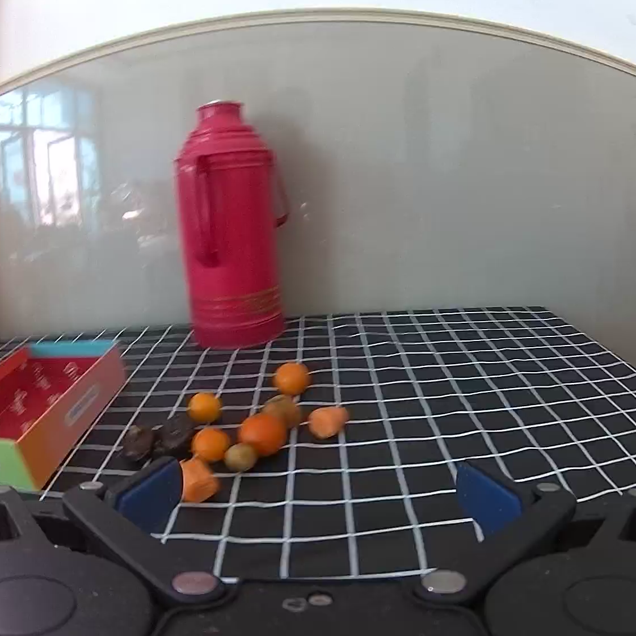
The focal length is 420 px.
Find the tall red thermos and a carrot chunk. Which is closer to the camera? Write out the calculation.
Tall red thermos: at (232, 227), depth ≈ 54.5 cm
Carrot chunk: at (198, 480), depth ≈ 31.3 cm
Depths: 31.3 < 54.5
Closer to the camera: carrot chunk
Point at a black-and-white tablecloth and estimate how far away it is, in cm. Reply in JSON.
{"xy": [502, 397], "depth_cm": 44.7}
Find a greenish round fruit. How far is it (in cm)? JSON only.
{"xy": [241, 457], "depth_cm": 34.8}
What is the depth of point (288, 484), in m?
0.340
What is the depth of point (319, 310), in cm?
74.5
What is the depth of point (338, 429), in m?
0.398
